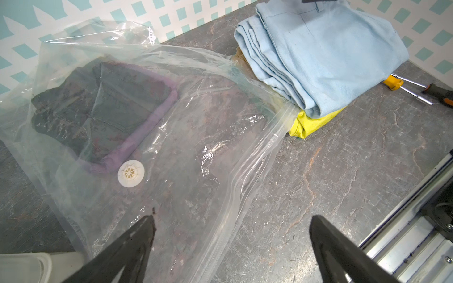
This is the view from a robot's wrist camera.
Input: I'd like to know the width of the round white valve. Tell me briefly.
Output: About 59 mm.
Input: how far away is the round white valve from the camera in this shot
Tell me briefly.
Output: 348 mm.
